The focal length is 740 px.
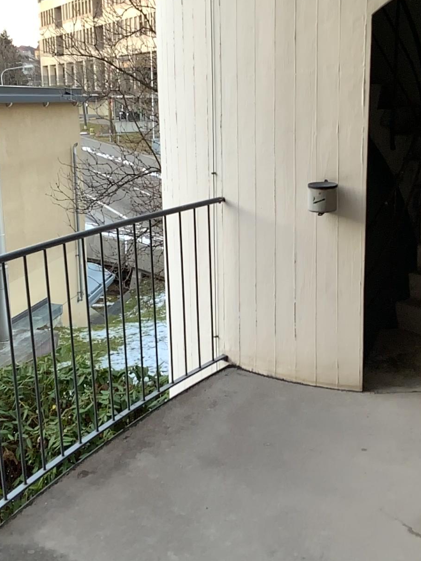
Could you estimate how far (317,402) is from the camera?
12.9 feet

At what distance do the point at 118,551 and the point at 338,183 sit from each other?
6.90 ft

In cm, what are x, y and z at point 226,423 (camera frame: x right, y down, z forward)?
(8, 70, 369)

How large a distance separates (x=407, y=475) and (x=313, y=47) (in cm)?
212

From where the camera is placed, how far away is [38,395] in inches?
124

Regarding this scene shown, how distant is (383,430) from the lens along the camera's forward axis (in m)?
3.59

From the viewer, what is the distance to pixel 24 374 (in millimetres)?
3054

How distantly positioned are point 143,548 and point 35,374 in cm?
85

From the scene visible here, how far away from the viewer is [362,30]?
3595 millimetres

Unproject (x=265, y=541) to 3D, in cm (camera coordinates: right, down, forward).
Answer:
(20, 95, 273)

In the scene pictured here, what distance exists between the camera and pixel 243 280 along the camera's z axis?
13.9 feet

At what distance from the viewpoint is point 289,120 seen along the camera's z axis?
3.87 meters

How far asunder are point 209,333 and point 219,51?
1727mm

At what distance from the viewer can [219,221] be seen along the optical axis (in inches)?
170

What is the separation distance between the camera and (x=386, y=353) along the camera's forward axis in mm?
4634

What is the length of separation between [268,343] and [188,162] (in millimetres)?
1175

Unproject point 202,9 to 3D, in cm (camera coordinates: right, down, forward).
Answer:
(-5, -154, 411)
